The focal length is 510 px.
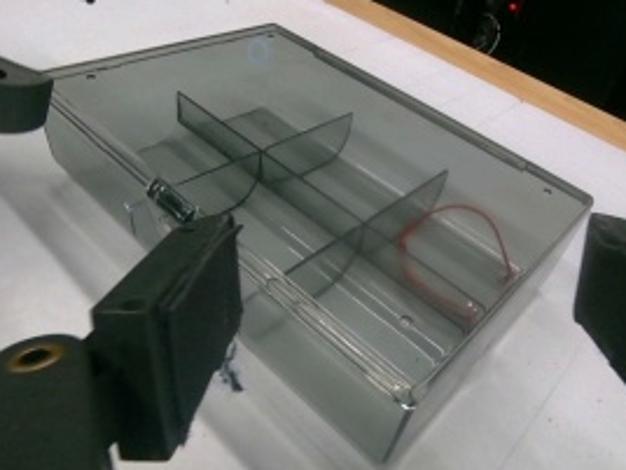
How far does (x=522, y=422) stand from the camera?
0.166 m

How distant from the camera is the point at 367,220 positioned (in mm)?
193

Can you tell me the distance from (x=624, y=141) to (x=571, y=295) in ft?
0.744

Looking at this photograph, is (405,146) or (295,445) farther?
(405,146)

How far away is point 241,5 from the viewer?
0.417 meters

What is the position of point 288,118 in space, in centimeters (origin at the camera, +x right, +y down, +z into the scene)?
(-1.3, -6.6, 28.8)

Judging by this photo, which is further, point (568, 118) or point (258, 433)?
point (568, 118)

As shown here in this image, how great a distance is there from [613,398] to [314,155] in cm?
16.6

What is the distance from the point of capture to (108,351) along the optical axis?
6.9 cm

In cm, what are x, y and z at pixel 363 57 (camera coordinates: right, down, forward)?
(3.8, -13.2, 37.5)

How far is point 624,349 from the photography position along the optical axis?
0.267 feet

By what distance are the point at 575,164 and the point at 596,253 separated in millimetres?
239

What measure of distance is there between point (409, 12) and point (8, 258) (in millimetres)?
1508

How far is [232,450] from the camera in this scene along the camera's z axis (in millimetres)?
152

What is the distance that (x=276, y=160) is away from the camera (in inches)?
9.03

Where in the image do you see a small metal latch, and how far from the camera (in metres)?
(171, 202), 0.158 metres

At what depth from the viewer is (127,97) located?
230mm
